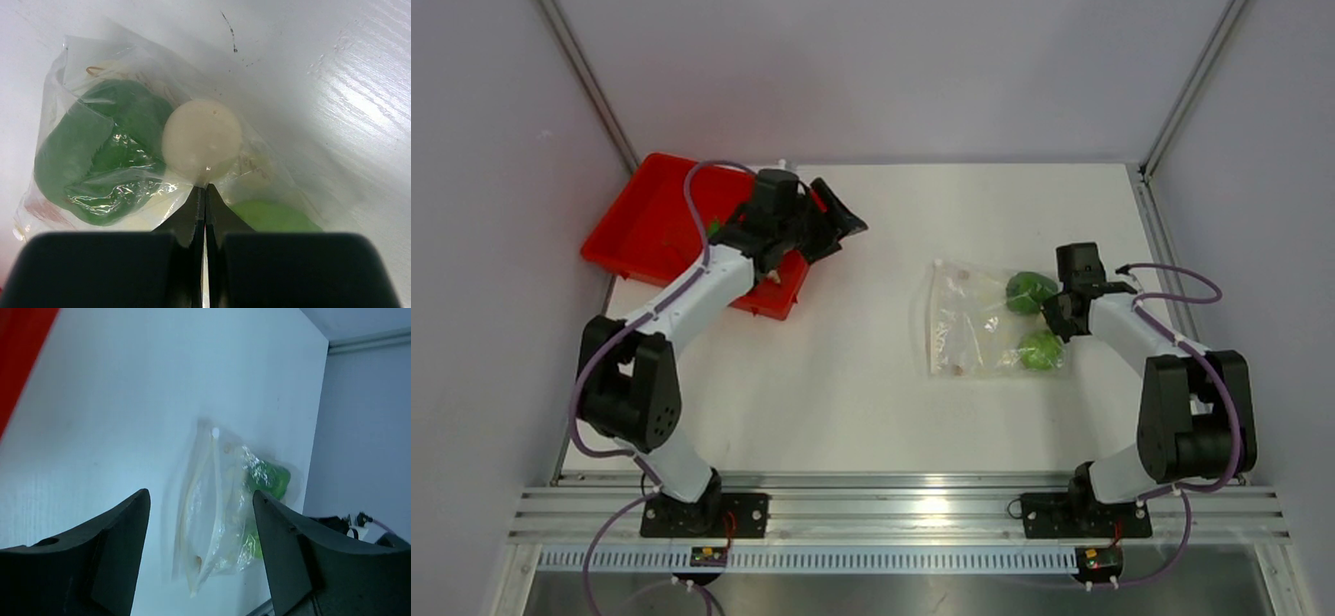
the surface at 243,35 z distance from camera:
0.146 m
depth reading for the surface at 94,125:
0.160 m
depth gap the surface at 15,95 vs the surface at 162,110:
0.054 m
lens-to-surface at 238,128 distance:
0.165 m
the surface at 247,160 camera depth:
0.170 m
depth reading for the surface at 160,33:
0.161 m
Euclidean the surface at 162,110–the surface at 243,35:
0.071 m
the surface at 247,160 → the surface at 94,125 length:
0.102 m
